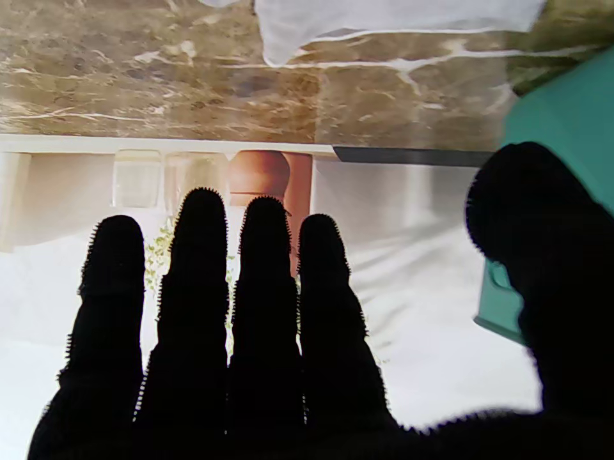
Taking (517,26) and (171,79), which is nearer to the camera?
(517,26)

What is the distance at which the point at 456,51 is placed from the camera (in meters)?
0.20

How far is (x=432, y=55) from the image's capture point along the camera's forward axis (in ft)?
0.68

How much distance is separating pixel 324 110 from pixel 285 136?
93 millimetres

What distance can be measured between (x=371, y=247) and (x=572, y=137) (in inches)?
11.64

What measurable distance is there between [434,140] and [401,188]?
0.340 feet

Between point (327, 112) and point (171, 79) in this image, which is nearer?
point (171, 79)

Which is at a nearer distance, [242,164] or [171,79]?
[171,79]

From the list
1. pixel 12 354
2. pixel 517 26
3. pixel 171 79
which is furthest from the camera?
pixel 12 354

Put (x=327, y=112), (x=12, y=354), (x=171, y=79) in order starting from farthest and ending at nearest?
(x=12, y=354), (x=327, y=112), (x=171, y=79)

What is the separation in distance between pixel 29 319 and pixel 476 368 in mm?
607

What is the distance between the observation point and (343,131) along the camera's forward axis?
356mm

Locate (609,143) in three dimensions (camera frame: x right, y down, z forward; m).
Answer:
(0.131, -0.038, 0.167)

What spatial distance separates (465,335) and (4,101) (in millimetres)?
574

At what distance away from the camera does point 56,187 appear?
1.493 feet

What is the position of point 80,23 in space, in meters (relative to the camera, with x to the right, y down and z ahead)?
(-0.121, -0.111, 0.172)

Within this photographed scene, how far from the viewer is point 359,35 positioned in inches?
7.23

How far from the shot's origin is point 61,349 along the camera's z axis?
45.0cm

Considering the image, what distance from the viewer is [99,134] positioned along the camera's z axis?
0.41m

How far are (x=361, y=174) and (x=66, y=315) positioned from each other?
448 millimetres

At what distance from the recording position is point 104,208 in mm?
455

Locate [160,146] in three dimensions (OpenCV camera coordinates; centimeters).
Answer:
(-19.1, -10.9, 43.7)

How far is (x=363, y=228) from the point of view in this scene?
47.0 centimetres
